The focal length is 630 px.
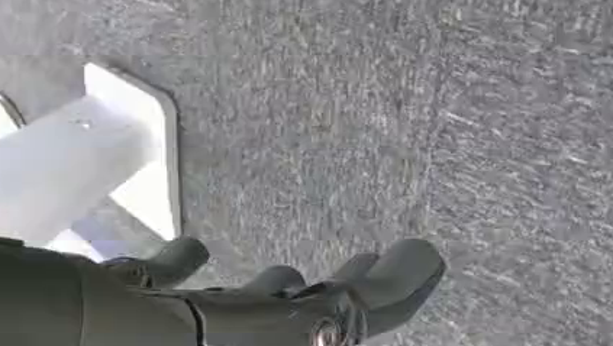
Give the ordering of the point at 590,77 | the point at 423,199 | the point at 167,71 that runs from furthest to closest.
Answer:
the point at 167,71, the point at 423,199, the point at 590,77

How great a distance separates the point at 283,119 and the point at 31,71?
824mm

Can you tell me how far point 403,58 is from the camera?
72.4 cm

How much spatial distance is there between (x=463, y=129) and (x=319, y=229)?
299 millimetres

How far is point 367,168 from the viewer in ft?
2.687

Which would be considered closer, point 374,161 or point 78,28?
point 374,161

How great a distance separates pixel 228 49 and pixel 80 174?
322 millimetres

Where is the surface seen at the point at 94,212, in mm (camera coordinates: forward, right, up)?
(1471, -508, -94)

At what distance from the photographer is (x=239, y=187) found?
1022 mm

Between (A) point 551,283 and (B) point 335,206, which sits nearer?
(A) point 551,283

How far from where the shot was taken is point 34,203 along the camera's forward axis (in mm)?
931

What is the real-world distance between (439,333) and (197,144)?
0.499m

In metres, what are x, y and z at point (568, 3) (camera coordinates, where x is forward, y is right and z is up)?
(0.585, 0.235, 0.152)

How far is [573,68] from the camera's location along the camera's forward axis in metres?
0.604

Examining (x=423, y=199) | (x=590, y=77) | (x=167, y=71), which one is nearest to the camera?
(x=590, y=77)

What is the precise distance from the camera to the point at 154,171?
1.139 m

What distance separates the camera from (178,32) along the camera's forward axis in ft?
3.233

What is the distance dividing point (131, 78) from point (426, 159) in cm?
59.9

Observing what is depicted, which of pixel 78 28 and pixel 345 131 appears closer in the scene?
pixel 345 131

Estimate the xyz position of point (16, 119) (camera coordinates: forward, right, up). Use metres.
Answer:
(1.576, -0.749, 0.139)

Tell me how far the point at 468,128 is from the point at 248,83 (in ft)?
1.149

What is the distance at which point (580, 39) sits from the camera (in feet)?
1.933

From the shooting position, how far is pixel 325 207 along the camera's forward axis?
0.899m
